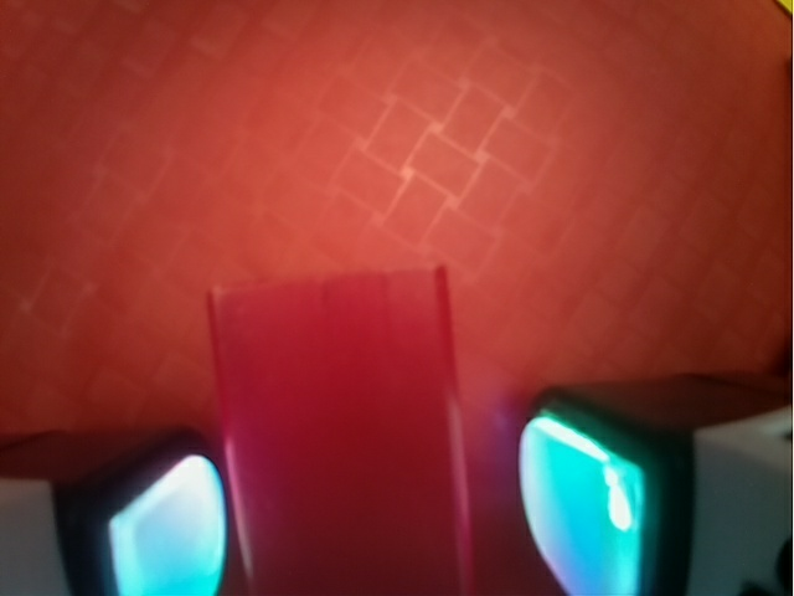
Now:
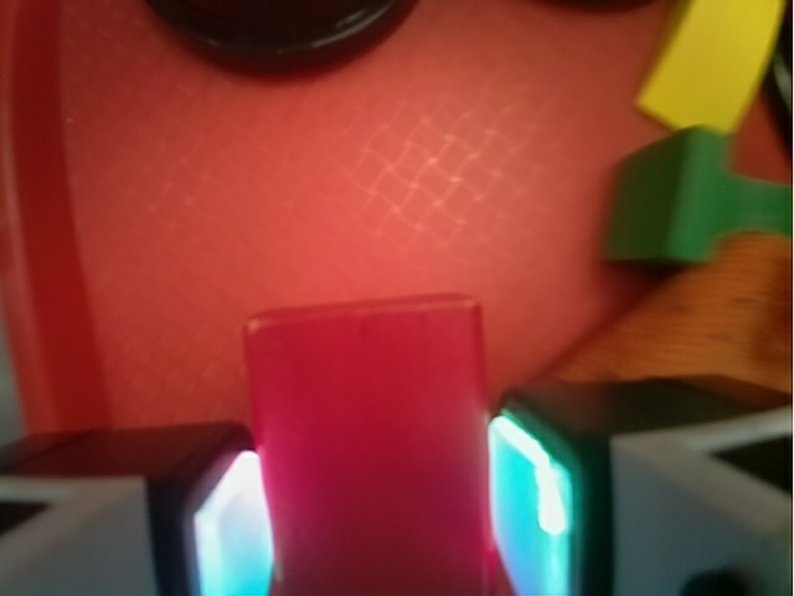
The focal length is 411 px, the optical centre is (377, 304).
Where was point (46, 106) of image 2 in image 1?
out of view
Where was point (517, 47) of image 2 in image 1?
out of view
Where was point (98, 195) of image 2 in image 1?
out of view
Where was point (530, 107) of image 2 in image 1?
out of view
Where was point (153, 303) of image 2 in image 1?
[74, 314]
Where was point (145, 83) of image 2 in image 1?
out of view
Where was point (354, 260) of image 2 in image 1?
[444, 202]
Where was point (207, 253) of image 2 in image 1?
[167, 212]
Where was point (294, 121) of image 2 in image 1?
out of view
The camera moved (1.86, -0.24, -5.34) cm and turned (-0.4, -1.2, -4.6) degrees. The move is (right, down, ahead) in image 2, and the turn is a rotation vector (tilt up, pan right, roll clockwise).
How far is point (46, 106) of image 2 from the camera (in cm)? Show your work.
In image 1: out of view, so can't triangulate
Estimated depth: about 10.7 cm
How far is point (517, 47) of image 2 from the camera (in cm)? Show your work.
In image 1: out of view, so can't triangulate
Estimated depth: about 11.0 cm
